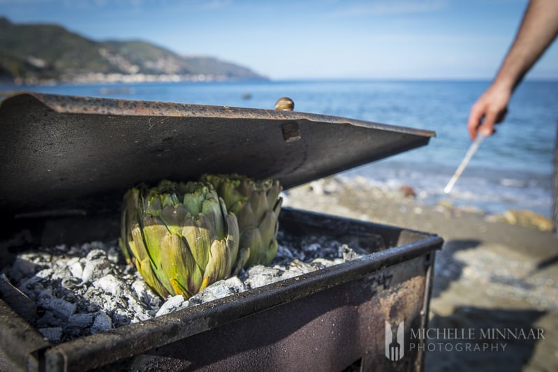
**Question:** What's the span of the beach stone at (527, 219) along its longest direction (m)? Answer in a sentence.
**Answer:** The length of the beach stone at (527, 219) is about 0.25 m.

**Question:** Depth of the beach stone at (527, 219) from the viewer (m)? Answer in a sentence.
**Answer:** The camera is separated from the beach stone at (527, 219) by 2.69 m.

